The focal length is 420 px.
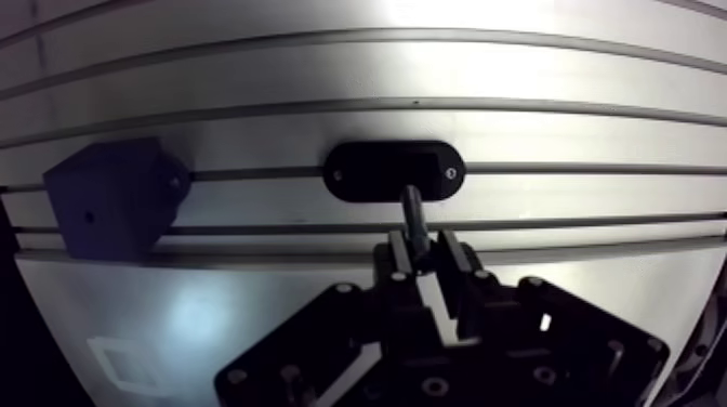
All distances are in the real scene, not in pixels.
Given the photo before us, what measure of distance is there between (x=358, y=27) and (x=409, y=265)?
0.606 feet

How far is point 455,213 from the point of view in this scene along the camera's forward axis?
1.052 feet

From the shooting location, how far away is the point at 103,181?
24.8 centimetres

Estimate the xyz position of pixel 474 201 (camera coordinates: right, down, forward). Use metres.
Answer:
(0.099, -0.005, 0.316)

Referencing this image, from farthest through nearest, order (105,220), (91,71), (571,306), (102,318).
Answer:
(102,318) > (91,71) > (105,220) > (571,306)

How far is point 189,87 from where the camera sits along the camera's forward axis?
0.939ft

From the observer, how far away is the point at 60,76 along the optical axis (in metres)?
0.286

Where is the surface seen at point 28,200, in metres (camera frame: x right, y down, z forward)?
(-0.335, -0.007, 0.341)

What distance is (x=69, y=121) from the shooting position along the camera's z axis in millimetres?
301

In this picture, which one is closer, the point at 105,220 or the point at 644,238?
the point at 105,220

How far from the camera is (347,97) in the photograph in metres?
0.285

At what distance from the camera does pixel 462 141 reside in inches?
11.60

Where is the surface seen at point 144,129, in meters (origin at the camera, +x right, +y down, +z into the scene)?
(-0.164, -0.063, 0.302)

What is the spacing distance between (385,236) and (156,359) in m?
0.296

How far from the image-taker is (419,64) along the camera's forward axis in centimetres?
27.2

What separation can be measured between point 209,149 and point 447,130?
180mm

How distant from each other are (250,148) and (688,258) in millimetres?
428

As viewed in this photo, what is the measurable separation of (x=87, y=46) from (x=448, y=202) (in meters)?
0.321

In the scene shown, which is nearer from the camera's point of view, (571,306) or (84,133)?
(571,306)

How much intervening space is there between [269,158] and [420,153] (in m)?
0.112

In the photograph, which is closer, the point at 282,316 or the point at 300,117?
the point at 300,117

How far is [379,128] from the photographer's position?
29.4cm

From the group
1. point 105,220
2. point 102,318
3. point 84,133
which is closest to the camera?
point 105,220
